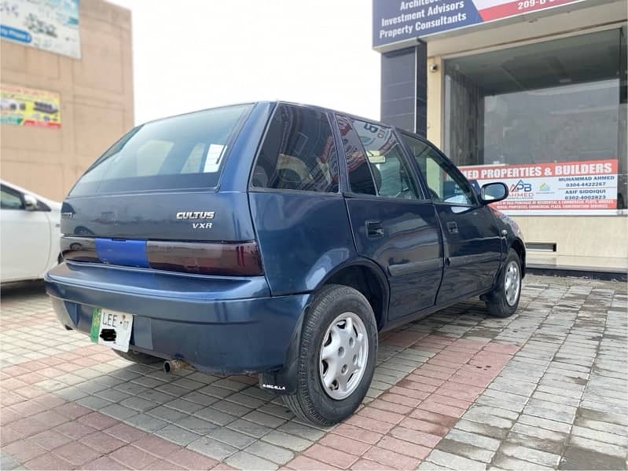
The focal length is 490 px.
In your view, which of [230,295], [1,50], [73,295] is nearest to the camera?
[230,295]

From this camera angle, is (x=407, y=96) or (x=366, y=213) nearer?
(x=366, y=213)

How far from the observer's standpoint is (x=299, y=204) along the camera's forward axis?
8.01 feet

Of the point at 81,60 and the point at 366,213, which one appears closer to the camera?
the point at 366,213

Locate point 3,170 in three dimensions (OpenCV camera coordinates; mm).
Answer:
(-8655, -1808, 13594)

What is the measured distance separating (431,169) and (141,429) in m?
2.74

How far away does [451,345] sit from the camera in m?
4.09

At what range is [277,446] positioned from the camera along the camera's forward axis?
2.40 meters

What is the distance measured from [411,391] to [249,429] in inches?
42.6

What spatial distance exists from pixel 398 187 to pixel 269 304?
1.52 m

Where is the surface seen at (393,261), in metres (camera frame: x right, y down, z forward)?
(0.49, 0.16, 3.01)

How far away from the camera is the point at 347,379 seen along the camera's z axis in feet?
8.80

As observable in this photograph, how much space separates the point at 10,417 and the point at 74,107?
1471 cm

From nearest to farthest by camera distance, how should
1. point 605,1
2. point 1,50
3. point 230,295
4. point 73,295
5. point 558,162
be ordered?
point 230,295
point 73,295
point 605,1
point 558,162
point 1,50

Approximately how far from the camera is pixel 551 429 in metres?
2.54

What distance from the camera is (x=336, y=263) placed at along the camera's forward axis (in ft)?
8.37

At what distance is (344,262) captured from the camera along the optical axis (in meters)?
2.61

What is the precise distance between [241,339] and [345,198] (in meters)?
1.03

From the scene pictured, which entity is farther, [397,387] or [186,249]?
[397,387]

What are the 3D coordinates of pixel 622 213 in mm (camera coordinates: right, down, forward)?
(4892, -343, 7742)

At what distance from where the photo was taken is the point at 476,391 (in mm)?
3064

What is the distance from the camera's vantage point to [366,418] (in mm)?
2707

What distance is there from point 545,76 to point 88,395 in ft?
30.9
